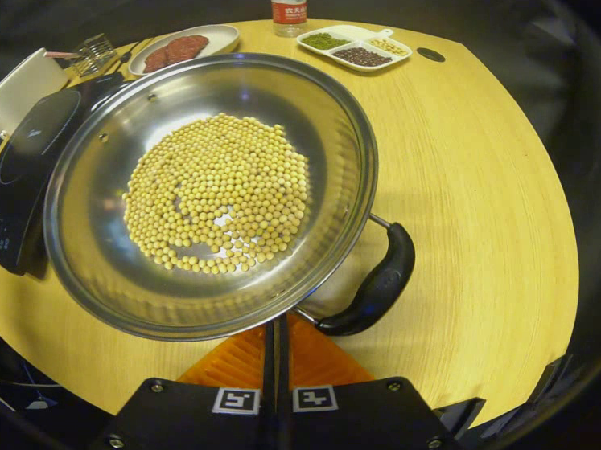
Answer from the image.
The spot at pixel (329, 27) lies at a distance from the wooden tabletop at (480, 182) of about 400 mm.
In this image, the depth of the pot at (110, 158) is roughly 196 mm.
The spot at pixel (257, 201) has a depth from the camera of 197 mm.
The depth of the wooden tabletop at (480, 182) is 221 mm.
The z-distance from the camera to the spot at pixel (368, 250) is 198 mm.
The spot at pixel (368, 30) is at a depth of 342 mm.
In the real scene, the spot at pixel (368, 250) and the pot at (110, 158) are separated by 258 mm, point to point.
